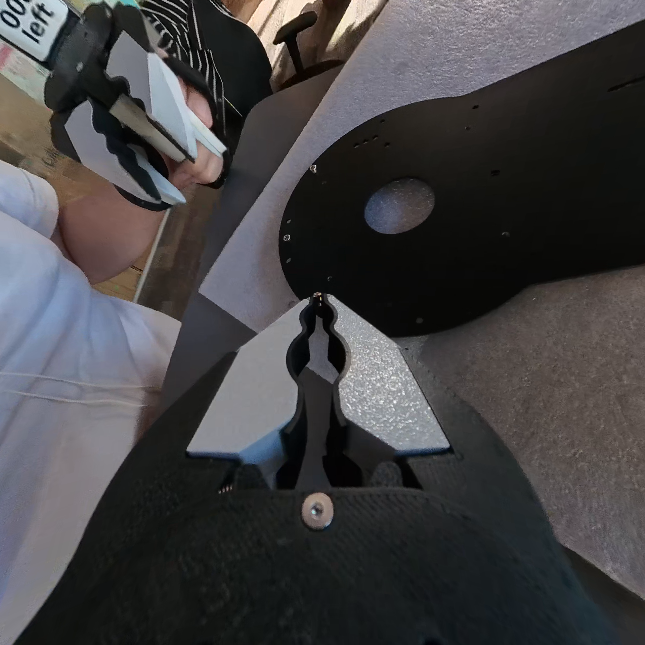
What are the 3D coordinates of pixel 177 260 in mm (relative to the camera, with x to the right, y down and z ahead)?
(-1134, -481, 2111)

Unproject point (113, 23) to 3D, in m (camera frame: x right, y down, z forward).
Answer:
(-0.125, -0.178, 0.161)

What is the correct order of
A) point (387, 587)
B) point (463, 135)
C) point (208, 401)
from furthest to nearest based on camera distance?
point (463, 135), point (208, 401), point (387, 587)

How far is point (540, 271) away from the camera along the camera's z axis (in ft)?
0.391

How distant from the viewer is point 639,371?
0.325 feet

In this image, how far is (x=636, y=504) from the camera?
9.0 centimetres

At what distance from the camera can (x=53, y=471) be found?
0.573 feet

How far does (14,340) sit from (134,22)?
8.49 inches

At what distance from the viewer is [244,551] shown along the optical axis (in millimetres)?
45

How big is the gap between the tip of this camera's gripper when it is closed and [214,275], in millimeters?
111

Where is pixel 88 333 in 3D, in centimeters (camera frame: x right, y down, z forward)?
(-20.0, 0.9, 23.1)

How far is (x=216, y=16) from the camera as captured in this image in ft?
3.700

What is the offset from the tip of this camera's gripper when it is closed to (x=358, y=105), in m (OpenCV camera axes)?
(0.030, -0.155, 0.058)

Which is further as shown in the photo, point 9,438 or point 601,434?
point 9,438

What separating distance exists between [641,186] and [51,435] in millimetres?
348

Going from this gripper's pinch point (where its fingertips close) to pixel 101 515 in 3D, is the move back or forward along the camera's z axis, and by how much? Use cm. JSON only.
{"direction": "back", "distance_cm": 10.0}

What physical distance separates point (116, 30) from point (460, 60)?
8.53 inches

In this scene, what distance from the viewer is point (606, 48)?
0.459 feet

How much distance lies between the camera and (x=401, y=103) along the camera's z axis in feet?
0.633

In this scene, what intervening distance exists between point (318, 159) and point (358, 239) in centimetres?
8.2

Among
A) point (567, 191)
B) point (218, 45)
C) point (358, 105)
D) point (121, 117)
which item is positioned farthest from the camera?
point (218, 45)

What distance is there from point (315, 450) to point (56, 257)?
0.909 ft

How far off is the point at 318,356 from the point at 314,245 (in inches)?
2.80

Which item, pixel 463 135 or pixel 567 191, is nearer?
pixel 567 191

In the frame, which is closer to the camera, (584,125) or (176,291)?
(584,125)

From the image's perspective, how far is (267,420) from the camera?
72 millimetres

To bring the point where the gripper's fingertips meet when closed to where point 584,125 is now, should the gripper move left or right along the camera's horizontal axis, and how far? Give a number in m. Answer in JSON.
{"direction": "right", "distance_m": 0.129}
